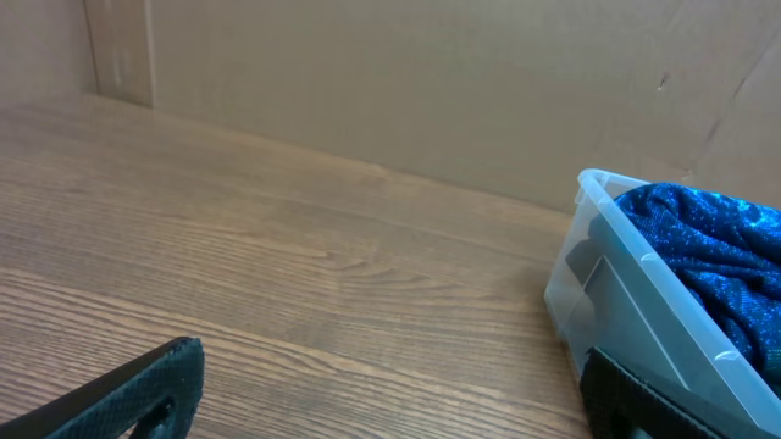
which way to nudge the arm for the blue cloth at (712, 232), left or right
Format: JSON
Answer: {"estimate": "right"}
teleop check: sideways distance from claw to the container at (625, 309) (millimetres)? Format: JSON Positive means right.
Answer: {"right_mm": 162}
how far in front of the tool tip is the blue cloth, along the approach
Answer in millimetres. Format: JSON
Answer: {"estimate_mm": 175}
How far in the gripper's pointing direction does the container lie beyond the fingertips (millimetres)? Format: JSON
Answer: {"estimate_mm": 147}
